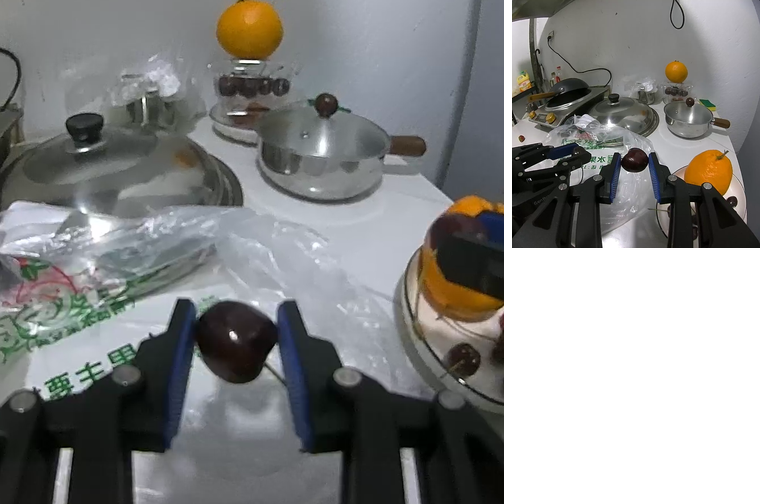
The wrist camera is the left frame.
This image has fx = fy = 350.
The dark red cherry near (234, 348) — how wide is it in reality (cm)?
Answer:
2.7 centimeters
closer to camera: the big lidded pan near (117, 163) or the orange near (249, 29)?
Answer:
the big lidded pan
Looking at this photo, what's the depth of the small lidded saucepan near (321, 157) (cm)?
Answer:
34.1 centimeters
